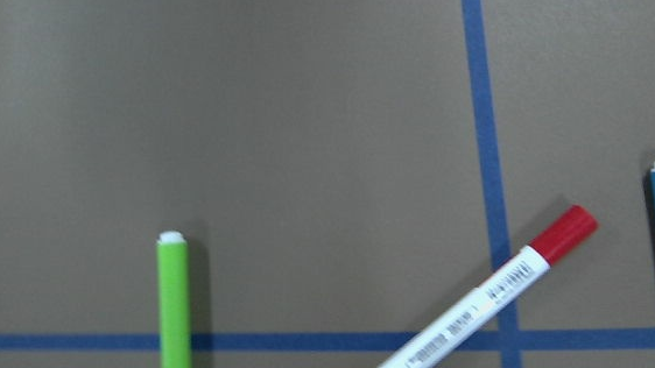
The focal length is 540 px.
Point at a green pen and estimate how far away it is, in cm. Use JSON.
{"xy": [171, 243], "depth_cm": 30.3}
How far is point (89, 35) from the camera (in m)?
0.345
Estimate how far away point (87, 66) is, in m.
0.342
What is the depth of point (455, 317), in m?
0.266
